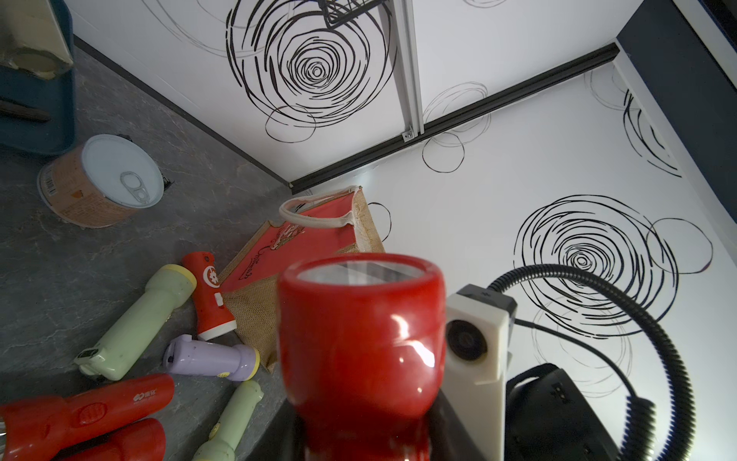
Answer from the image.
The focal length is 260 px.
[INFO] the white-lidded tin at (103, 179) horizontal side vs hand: left
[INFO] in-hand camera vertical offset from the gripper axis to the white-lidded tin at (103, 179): up: 0.019 meters
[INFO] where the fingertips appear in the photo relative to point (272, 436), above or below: above
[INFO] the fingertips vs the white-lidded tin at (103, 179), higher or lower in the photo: lower
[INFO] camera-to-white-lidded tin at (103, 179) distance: 0.249 meters
